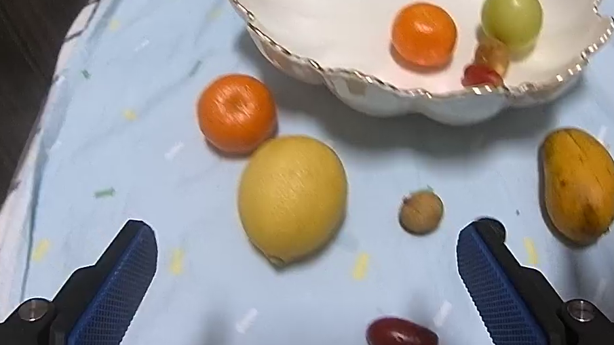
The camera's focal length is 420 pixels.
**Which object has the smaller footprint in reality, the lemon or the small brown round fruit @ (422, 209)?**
the small brown round fruit

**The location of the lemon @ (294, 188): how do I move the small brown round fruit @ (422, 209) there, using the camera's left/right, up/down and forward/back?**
left: 65 mm, up: 16 mm and back: 21 mm

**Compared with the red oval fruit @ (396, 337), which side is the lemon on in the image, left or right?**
left

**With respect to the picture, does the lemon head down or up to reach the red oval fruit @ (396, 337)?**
down

